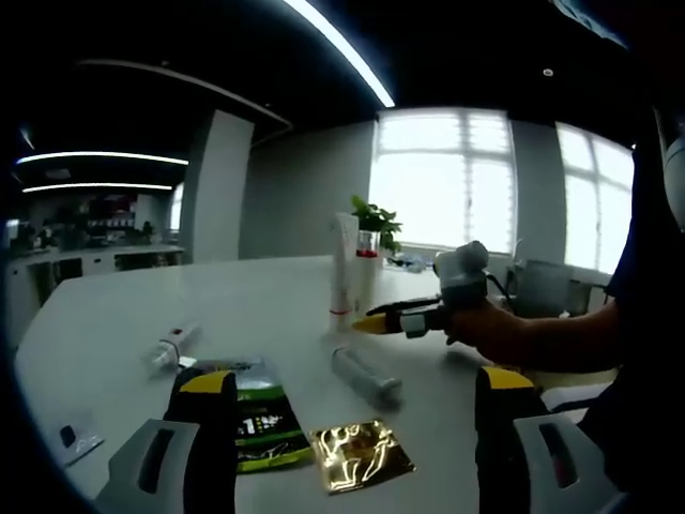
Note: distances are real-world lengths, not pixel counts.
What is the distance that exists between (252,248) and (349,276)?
336.2 cm

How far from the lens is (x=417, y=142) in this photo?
2.294 metres

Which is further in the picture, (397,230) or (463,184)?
(463,184)

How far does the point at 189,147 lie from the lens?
222.7cm

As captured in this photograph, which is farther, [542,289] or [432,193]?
[432,193]

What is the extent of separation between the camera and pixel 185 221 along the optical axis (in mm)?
2233

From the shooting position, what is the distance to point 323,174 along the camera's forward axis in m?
2.746

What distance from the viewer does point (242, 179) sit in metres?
2.583

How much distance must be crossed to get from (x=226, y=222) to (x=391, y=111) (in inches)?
99.61

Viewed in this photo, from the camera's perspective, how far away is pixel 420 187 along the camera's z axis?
2.356m

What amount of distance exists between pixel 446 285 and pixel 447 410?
0.497 feet

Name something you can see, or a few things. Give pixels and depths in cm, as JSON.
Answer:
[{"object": "small bottle", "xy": [170, 350], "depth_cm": 18.1}, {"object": "potted plant", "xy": [375, 225], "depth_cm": 110.8}, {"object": "tube", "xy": [345, 273], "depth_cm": 34.5}, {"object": "green sachet", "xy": [257, 423], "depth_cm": 14.2}, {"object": "gold sachet", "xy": [361, 458], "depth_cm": 12.1}]

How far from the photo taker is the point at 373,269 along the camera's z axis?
1.334 feet

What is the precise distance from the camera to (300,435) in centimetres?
13.7

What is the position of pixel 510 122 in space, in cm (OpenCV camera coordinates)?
(186.2, -175.6, 177.5)

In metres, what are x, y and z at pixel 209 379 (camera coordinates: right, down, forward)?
(-0.065, 0.049, 0.079)

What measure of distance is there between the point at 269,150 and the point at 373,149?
1812 mm
